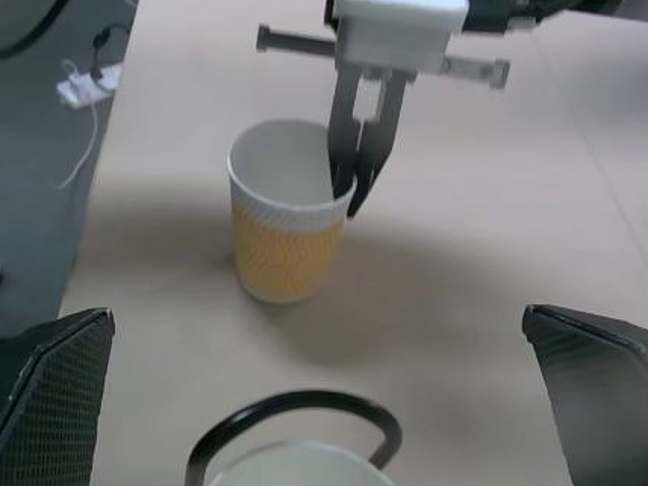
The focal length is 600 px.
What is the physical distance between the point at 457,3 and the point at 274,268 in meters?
0.16

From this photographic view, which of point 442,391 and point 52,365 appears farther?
point 442,391

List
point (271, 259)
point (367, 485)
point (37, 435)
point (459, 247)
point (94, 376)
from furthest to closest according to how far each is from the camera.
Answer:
point (459, 247), point (271, 259), point (367, 485), point (94, 376), point (37, 435)

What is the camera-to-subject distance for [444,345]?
1.155 ft

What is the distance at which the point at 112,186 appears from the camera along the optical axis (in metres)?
0.38

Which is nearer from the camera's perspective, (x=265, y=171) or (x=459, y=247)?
(x=265, y=171)

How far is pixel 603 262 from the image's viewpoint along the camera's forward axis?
433 mm

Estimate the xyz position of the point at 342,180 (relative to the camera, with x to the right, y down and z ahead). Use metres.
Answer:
(0.009, -0.031, 0.309)

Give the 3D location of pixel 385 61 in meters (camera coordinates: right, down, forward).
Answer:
(0.024, -0.072, 0.243)

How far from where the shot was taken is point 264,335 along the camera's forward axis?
13.05 inches

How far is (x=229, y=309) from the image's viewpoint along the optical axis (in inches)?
13.33

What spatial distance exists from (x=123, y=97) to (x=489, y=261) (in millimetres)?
292

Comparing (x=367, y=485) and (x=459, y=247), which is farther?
(x=459, y=247)

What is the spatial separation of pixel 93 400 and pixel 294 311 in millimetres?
260

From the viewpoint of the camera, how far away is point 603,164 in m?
0.51

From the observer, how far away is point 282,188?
0.32m

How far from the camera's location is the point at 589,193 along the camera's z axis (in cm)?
48.3

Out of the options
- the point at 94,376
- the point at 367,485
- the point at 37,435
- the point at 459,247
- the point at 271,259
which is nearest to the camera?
the point at 37,435

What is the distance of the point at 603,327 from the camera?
0.282 feet

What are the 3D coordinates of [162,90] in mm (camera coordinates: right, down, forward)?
(-126, -119, 462)

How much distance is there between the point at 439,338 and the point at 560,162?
0.22 metres

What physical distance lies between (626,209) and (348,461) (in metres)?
0.37

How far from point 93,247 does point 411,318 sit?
0.19 meters
